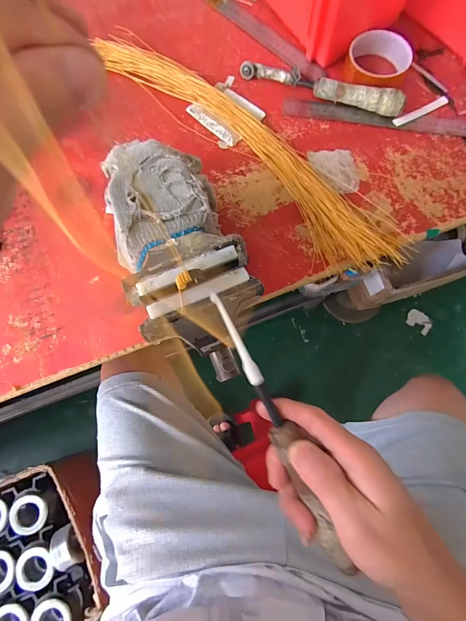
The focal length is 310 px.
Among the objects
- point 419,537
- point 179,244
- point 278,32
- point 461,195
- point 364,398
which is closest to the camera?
point 419,537

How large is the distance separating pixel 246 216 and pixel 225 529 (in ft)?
1.273

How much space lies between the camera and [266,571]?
344 mm

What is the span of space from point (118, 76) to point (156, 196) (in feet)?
0.994

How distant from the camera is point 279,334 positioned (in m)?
1.152

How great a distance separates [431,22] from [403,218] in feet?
0.986

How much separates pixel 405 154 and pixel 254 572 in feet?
1.782

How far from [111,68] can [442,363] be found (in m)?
1.254

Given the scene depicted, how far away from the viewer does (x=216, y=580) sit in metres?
0.341

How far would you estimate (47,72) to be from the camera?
0.111 metres

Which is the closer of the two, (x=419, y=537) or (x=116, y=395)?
(x=419, y=537)

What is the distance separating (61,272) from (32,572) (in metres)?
0.714

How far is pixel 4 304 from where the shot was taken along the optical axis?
0.373 metres

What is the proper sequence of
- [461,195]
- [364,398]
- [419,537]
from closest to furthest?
[419,537] < [461,195] < [364,398]

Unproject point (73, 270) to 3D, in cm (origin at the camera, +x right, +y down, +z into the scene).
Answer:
(-19.1, -4.8, 37.7)

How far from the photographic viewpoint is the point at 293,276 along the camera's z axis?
1.239 ft

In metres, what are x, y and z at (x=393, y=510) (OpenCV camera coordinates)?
(0.099, 0.123, 0.194)

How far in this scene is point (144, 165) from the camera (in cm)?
28.9

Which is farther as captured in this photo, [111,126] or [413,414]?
[413,414]

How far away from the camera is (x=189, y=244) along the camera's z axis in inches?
10.05

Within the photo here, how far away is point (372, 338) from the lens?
1091mm

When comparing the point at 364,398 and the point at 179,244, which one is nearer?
the point at 179,244

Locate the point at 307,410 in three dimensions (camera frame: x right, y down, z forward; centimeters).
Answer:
(5.5, 7.3, 23.1)
